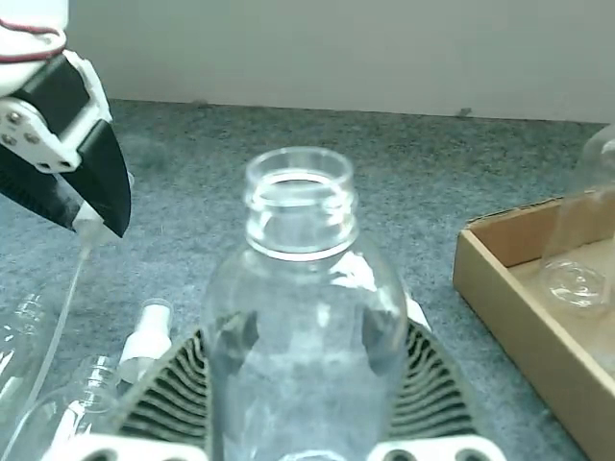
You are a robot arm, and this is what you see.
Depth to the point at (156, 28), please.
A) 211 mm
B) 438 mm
B) 438 mm
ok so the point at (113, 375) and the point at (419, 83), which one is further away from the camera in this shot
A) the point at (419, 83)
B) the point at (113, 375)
A) the point at (419, 83)
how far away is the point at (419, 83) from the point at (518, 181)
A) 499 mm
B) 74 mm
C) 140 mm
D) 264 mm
C) 140 mm
